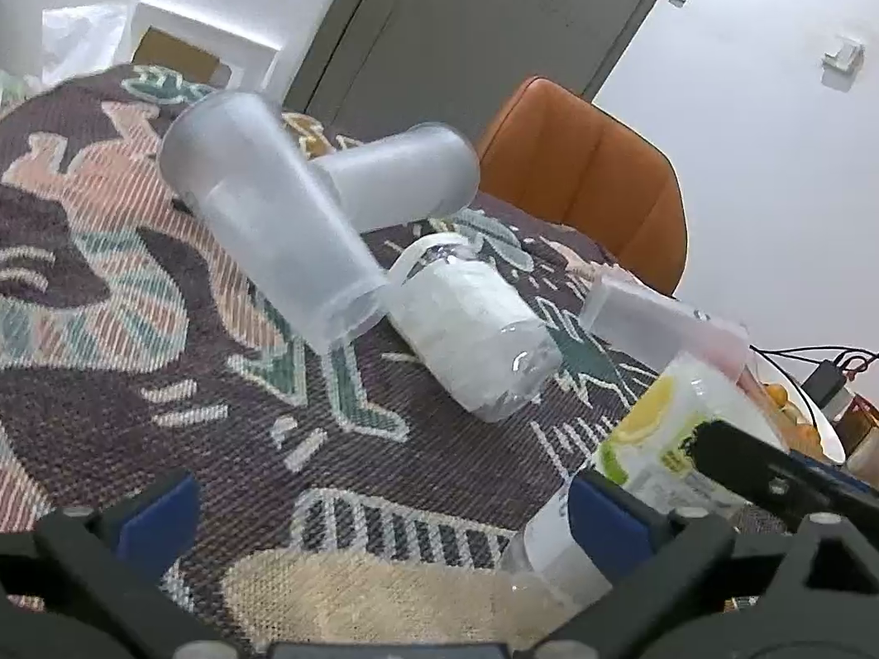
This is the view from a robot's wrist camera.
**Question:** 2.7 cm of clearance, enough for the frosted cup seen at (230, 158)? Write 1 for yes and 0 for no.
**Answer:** 0

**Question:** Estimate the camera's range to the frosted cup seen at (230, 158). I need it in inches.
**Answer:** 12.4 in.

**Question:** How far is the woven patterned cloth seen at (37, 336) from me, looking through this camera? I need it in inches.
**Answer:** 9.3 in.

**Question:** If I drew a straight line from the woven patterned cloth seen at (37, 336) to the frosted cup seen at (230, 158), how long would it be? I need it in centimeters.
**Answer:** 14.1 cm.

